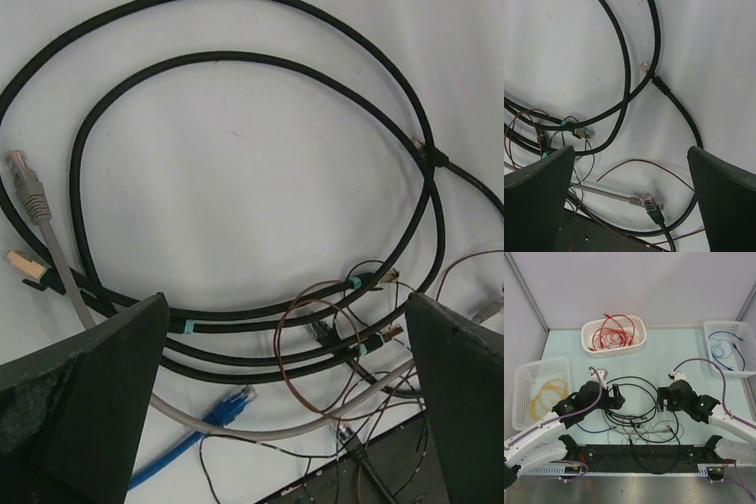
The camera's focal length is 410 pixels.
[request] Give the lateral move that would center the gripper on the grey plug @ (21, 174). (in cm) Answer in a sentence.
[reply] The lateral shift required before the jaws line up with the grey plug @ (21, 174) is 15.2 cm to the left.
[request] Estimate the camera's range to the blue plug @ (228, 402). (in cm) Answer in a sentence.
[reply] The range from the camera to the blue plug @ (228, 402) is 27.8 cm.
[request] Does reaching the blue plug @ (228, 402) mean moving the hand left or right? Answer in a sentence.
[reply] Relative to my fingers, the blue plug @ (228, 402) is on my left.
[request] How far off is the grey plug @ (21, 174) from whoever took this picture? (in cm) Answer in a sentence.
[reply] The grey plug @ (21, 174) appears at a camera distance of 23.4 cm.
